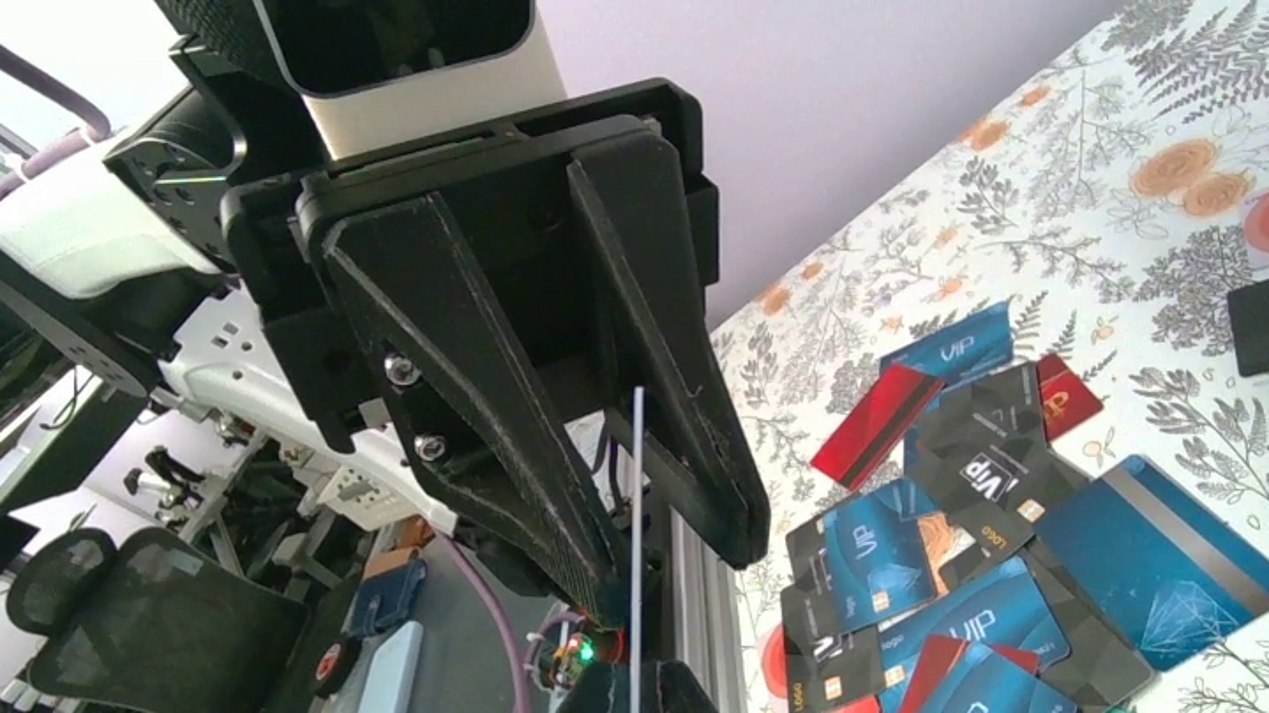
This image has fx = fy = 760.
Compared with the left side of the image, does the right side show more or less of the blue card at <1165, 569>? more
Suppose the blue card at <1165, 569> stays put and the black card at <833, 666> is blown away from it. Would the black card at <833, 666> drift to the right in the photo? no
